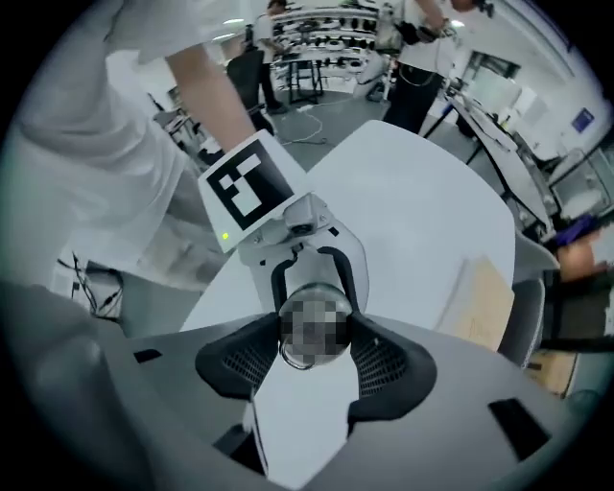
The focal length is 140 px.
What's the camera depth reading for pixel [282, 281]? approx. 158 mm
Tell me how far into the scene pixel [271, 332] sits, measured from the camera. approx. 85 mm
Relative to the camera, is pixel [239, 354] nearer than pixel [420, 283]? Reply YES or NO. YES
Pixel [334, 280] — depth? approx. 221 mm
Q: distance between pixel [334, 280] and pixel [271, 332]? approx. 148 mm
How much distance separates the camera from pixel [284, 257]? approx. 132 mm
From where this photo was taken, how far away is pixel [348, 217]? approx. 255 mm
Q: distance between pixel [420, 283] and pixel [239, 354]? approx. 264 mm
